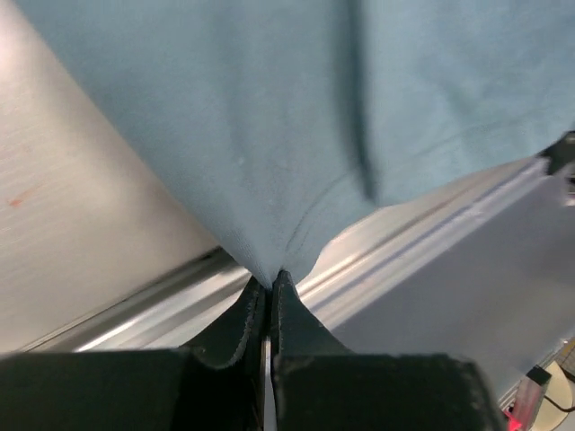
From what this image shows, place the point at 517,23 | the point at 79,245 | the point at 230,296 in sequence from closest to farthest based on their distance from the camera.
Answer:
the point at 79,245 → the point at 230,296 → the point at 517,23

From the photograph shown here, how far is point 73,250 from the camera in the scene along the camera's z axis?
0.129 meters

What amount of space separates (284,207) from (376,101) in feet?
0.222

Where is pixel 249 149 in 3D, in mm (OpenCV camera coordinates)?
(-19, -29, 147)

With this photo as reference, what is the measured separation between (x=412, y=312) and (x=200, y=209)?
0.701 feet

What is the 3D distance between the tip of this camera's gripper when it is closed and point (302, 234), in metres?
0.033

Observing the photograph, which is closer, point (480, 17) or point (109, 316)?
point (109, 316)

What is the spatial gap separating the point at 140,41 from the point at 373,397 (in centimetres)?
12.3

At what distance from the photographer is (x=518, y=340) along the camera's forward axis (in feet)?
1.624

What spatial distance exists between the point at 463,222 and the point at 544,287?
0.947 ft

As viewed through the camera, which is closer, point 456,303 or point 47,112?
point 47,112

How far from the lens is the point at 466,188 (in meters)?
0.252

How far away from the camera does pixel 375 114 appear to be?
169mm

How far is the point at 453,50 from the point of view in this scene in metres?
0.187

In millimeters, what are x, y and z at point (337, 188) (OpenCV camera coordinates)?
(23, -16, 180)

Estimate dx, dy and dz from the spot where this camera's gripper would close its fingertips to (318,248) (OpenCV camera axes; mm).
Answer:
(22, -8, 42)

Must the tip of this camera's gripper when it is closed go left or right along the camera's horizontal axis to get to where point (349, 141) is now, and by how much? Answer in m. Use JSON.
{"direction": "right", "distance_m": 0.036}

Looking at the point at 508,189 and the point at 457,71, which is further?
the point at 508,189

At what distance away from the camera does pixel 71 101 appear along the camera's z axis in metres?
0.111

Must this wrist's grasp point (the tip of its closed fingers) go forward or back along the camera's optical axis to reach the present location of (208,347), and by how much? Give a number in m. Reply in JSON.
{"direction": "back", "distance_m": 0.074}

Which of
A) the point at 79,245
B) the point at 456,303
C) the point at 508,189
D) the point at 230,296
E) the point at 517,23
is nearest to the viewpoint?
the point at 79,245

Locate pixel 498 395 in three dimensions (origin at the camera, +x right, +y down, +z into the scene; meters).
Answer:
(0.337, 0.291, 0.569)

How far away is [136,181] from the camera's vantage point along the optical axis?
131mm

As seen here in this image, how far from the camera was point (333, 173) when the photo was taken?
17.7 cm

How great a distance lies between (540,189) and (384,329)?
0.654ft

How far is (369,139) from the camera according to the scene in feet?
0.570

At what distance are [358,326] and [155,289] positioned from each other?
15.1 cm
